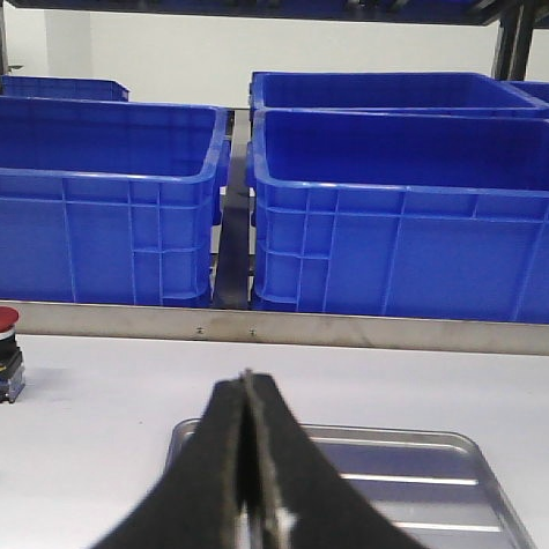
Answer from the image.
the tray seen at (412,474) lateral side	Right.
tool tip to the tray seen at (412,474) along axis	9 in.
